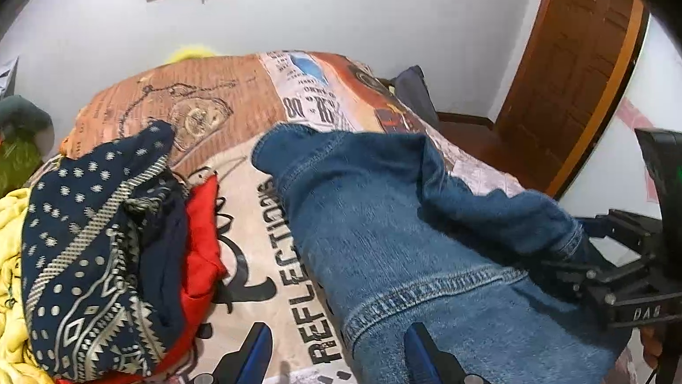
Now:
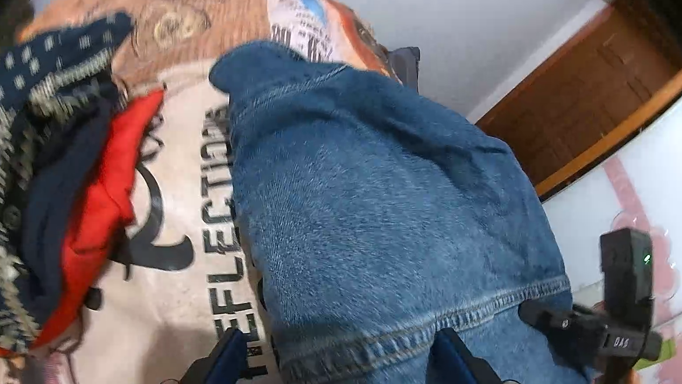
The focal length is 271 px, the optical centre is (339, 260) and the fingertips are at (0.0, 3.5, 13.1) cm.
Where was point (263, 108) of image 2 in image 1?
[298, 179]
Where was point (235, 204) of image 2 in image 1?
[297, 248]
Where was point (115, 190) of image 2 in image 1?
[208, 254]
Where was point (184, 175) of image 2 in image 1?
[256, 235]
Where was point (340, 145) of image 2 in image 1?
[353, 190]
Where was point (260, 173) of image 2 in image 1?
[306, 221]
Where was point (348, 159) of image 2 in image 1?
[360, 197]
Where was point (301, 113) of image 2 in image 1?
[322, 176]
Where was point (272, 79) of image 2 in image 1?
[297, 157]
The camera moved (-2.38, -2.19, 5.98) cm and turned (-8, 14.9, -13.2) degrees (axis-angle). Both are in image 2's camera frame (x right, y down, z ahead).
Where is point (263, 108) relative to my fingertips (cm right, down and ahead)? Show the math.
Same point in image 1: (298, 179)
Lens distortion: too large to triangulate
Depth: about 12.4 cm
Right of the camera: about -4.0 cm
Down from the camera: about -8.1 cm
From the fingertips = (right, down, depth) - fingertips = (-4.0, -8.1, 12.4) - (0.0, 3.5, 13.1) = (-4.0, -11.6, -0.7) cm
Between the fingers? no
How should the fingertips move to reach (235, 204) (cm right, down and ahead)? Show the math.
Same point in image 1: (297, 248)
Lens distortion: too large to triangulate
Depth: about 14.6 cm
Right of the camera: about -6.0 cm
Down from the camera: about -3.2 cm
From the fingertips = (right, down, depth) - fingertips = (-6.0, -3.2, 14.6) - (0.0, 3.5, 13.1) = (-6.0, -6.7, 1.5) cm
Between the fingers? no
